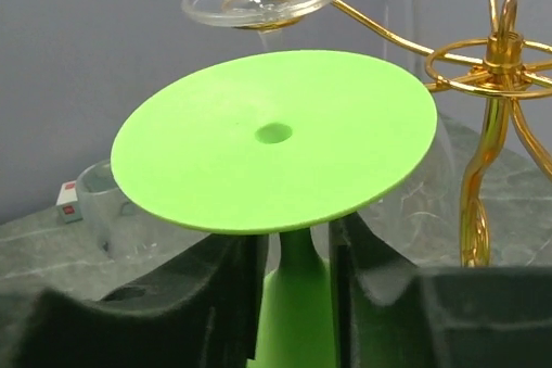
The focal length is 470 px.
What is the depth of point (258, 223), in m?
0.085
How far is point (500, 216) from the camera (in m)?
0.570
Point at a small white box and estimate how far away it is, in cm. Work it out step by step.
Location: (67, 216)
Edge pixels: (64, 183), (71, 221)
Apparent size = √((71 - 64)² + (221 - 183)²) = 39 px
True size ≈ 5.7 cm
Depth = focal length · true size / apparent size = 470 · 5.7 / 39 = 68.7 cm
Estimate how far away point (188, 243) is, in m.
0.587
